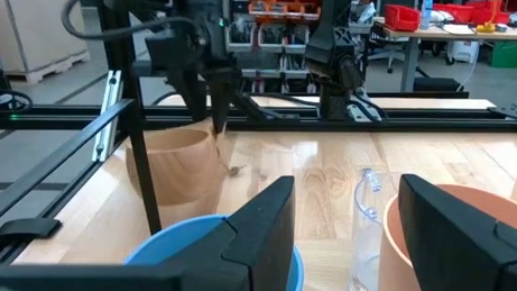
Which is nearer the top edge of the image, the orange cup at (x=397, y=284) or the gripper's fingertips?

The gripper's fingertips are nearer the top of the image than the orange cup at (x=397, y=284).

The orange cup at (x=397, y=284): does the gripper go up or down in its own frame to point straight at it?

To aim directly at the orange cup at (x=397, y=284), the end effector must shift, in its own frame, down.

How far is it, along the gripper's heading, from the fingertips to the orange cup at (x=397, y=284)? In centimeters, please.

The orange cup at (x=397, y=284) lies ahead of the gripper tips, along the gripper axis, by 1.9cm.

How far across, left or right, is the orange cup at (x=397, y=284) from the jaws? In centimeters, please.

The lateral shift required before the jaws line up with the orange cup at (x=397, y=284) is 2.5cm to the right.

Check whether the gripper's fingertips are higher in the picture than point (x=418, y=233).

Yes.

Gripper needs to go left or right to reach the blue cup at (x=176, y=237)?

For alignment with the blue cup at (x=176, y=237), the direction of travel is left.

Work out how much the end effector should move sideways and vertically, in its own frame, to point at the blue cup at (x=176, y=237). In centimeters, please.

In the gripper's frame, pointing the fingers straight at the blue cup at (x=176, y=237) calls for a shift of 7.9cm to the left and 6.1cm down.

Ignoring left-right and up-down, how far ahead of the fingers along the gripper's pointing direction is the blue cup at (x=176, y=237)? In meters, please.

Depth-wise, along the approach, the blue cup at (x=176, y=237) lies in front of the fingers by 0.056m.

